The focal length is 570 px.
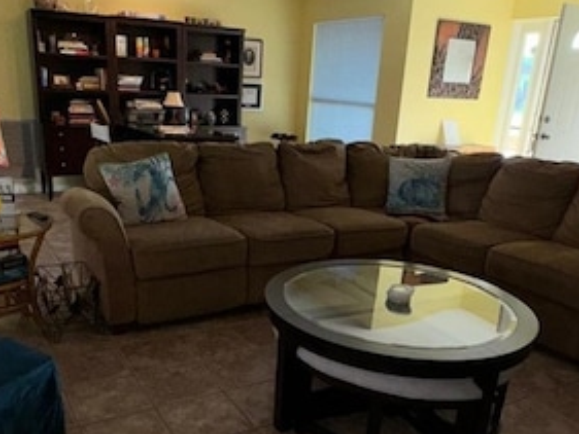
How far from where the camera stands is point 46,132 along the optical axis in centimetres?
586

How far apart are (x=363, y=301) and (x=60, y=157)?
465cm

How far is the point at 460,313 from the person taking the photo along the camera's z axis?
2181 mm

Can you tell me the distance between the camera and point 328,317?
79.8 inches

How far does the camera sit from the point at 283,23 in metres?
7.51

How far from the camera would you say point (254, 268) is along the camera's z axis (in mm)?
3138

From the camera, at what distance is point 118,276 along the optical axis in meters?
2.74

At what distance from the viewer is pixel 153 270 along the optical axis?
2800 mm

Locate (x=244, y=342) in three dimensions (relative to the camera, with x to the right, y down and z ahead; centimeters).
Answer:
(-24, 66, 284)

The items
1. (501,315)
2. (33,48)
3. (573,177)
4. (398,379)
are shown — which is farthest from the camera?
(33,48)

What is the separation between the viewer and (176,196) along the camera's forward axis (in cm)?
321

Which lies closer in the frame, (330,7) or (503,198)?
(503,198)

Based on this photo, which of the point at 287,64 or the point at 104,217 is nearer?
the point at 104,217

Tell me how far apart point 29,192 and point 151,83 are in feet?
5.95

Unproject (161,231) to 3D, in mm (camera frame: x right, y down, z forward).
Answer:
(-671, 93, 2948)

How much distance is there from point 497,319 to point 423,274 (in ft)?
1.86

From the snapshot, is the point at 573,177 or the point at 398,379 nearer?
the point at 398,379

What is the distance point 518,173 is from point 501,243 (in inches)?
25.0

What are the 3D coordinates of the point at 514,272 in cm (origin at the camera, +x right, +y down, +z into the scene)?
(117, 31, 300)

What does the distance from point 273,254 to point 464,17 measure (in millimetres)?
4319

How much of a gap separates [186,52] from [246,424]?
5.34m

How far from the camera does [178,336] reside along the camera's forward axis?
9.37 feet

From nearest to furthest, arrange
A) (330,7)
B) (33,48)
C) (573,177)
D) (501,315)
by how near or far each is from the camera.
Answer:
1. (501,315)
2. (573,177)
3. (33,48)
4. (330,7)
